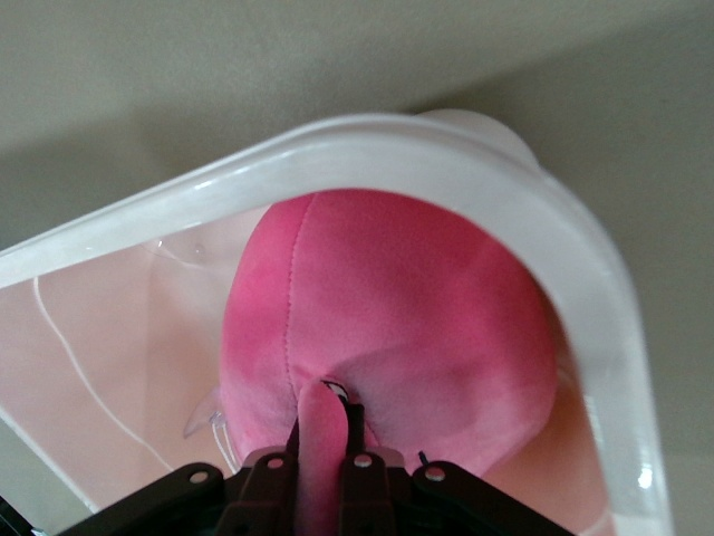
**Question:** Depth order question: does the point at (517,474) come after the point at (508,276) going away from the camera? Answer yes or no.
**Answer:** Yes.

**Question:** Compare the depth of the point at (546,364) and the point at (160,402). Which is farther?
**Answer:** The point at (160,402).

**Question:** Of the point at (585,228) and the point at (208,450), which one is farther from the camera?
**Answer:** The point at (208,450).

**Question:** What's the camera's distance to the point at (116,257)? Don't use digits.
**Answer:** Thirty-one centimetres.

